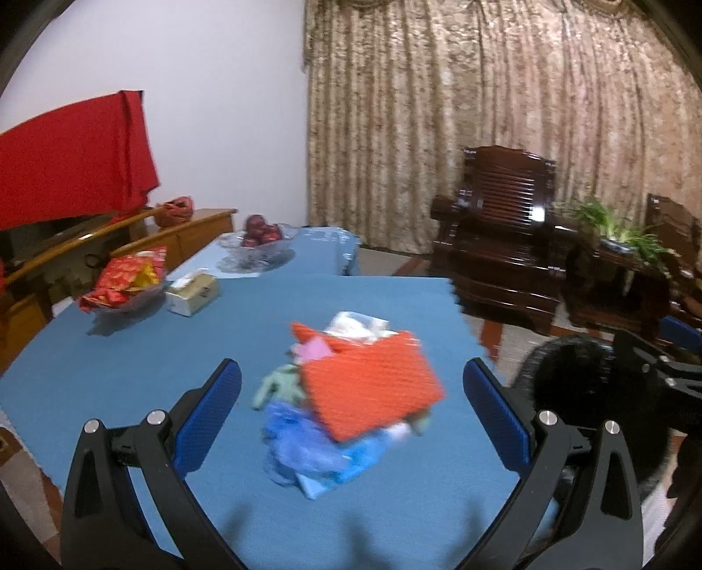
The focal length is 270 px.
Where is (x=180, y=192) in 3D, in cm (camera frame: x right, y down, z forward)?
(-113.8, -62.9, 143.5)

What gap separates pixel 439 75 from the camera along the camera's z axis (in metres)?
1.596

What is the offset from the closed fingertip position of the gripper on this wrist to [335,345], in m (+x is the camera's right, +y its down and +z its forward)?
(-0.023, 0.044, 0.234)

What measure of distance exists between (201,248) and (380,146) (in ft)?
5.601

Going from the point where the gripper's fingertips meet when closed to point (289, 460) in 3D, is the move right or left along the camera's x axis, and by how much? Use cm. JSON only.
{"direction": "left", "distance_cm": 6.0}

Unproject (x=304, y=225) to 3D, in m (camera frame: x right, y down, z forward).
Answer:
(-0.514, -0.658, 2.765)

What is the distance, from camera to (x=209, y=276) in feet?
1.939

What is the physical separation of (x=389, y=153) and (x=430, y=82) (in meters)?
0.768

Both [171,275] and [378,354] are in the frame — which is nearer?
[378,354]

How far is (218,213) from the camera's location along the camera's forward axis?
1424mm

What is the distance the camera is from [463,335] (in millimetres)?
464

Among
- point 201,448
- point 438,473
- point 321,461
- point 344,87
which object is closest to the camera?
point 201,448

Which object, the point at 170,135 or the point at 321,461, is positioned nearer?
the point at 321,461

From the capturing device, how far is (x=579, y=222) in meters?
1.366

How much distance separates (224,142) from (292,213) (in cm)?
103.4

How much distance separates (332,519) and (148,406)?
0.315 meters

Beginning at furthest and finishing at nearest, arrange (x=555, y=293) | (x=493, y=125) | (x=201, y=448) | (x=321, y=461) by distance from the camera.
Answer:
(x=493, y=125), (x=555, y=293), (x=321, y=461), (x=201, y=448)

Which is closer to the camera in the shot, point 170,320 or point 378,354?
point 378,354

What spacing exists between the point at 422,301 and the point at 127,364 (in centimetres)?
63.1

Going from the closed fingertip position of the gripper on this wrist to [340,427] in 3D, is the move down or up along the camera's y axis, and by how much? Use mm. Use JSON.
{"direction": "down", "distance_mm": 99}

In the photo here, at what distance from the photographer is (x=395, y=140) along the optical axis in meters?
2.070

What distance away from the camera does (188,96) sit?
1213 millimetres

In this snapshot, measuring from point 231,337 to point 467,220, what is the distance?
5.748ft

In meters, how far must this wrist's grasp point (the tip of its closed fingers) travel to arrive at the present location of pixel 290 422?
0.175

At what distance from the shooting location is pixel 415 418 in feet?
0.946

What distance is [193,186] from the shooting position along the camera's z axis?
59.55 inches

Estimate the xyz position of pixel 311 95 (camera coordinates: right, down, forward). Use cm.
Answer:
(-42.5, -197.6, 224.0)
